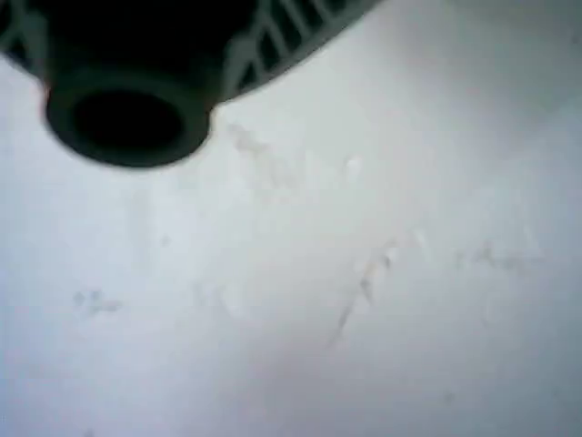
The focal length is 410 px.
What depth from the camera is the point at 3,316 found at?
21.1 cm

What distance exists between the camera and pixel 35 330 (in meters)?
0.215

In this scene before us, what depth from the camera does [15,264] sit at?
0.208 metres

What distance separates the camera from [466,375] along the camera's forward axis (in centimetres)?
24.9

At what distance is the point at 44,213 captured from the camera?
20.6 centimetres

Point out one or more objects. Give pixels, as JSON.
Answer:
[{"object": "black sleeve", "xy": [127, 117]}]

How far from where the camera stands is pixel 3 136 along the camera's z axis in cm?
19.9

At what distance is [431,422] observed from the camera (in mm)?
251
